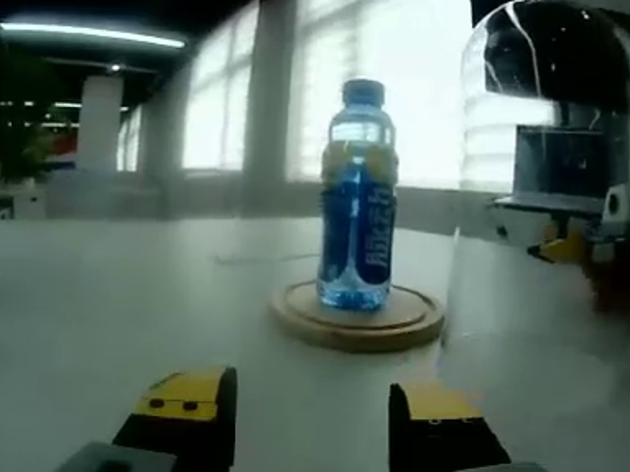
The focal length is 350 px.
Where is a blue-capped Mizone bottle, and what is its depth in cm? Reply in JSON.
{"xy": [359, 160], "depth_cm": 29.3}
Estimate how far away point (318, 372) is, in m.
0.225
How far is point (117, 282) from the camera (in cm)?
38.6
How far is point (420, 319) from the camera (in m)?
0.295
